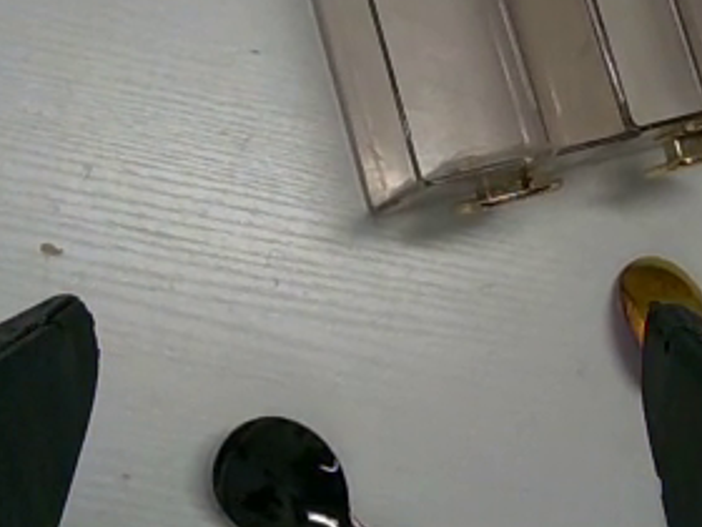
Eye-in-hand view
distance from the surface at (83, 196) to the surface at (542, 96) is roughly 18 cm
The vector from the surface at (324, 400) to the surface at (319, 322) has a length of 3 cm.
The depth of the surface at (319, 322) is 35 cm.
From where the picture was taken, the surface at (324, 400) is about 35 cm away.
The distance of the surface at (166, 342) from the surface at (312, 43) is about 12 cm.
